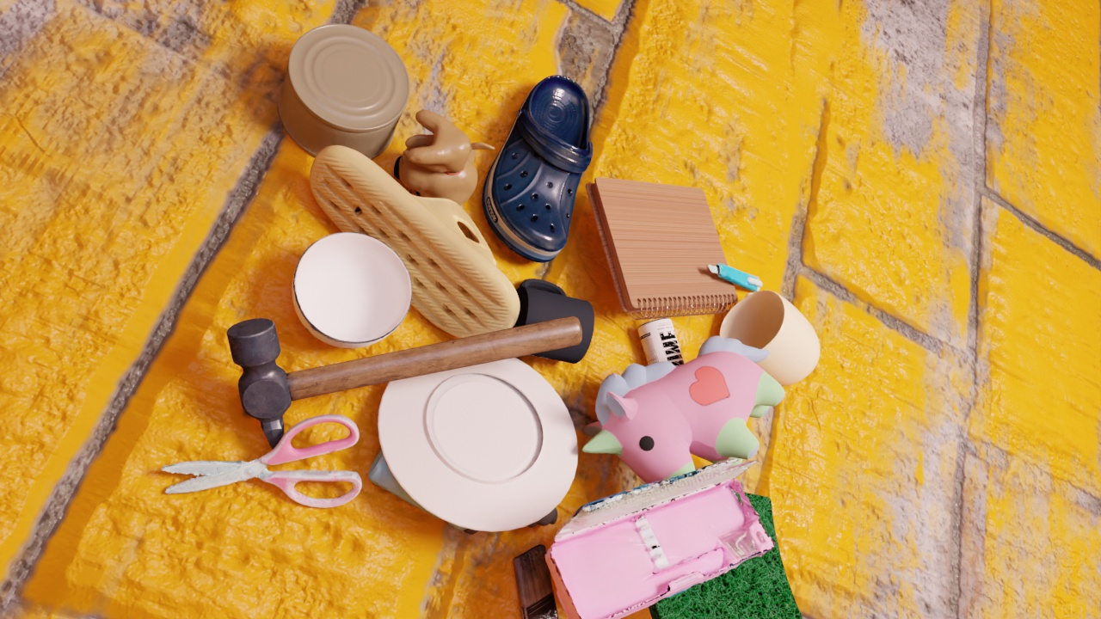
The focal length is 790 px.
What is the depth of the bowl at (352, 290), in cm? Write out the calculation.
Opposite edges: (292, 290), (411, 290)
True span parallel to the image plane ≈ 11.8 cm
Apparent span = 411 − 292 = 119 px
Distance = focal length × true span / apparent span = 790 × 11.8 / 119 = 78.3 cm
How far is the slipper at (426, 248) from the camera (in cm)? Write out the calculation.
Opposite edges: (332, 146), (507, 329)
True span parallel to the image plane ≈ 26.2 cm
Apparent span = √((507 − 332)² + (329 − 146)²) = 253 px
Distance = focal length × true span / apparent span = 790 × 26.2 / 253 = 81.8 cm
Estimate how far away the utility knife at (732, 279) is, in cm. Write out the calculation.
Opposite edges: (707, 266), (761, 287)
True span parallel to the image plane ≈ 7.3 cm
Apparent span = √((761 − 707)² + (287 − 266)²) = 58 px
Distance = focal length × true span / apparent span = 790 × 7.3 / 58 = 99.4 cm
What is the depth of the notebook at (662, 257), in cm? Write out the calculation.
Opposite edges: (587, 185), (735, 303)
True span parallel to the image plane ≈ 22.9 cm
Apparent span = √((735 − 587)² + (303 − 185)²) = 189 px
Distance = focal length × true span / apparent span = 790 × 22.9 / 189 = 95.7 cm
